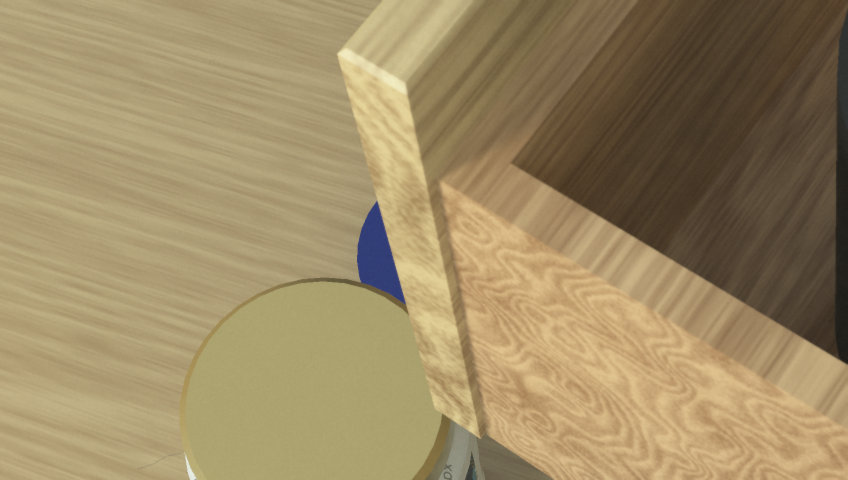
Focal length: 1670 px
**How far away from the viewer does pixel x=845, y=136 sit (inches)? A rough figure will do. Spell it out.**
Ten inches.

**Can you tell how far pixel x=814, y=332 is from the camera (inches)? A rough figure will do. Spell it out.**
Fourteen inches.

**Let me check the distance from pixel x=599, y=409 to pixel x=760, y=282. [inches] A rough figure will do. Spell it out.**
Three inches.

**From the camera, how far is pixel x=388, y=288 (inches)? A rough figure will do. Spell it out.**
Twenty-one inches.

